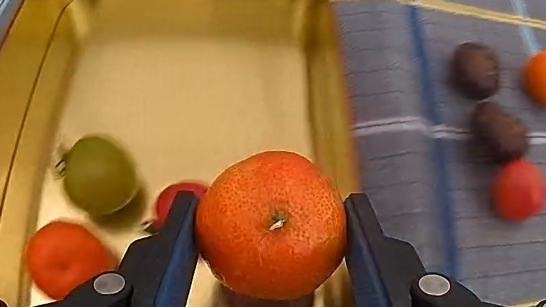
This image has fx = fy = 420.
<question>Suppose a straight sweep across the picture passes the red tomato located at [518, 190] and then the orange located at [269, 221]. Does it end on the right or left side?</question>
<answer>left</answer>
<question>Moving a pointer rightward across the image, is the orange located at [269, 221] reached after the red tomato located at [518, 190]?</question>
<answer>no</answer>
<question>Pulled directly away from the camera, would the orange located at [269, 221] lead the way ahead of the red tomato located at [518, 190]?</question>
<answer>no</answer>
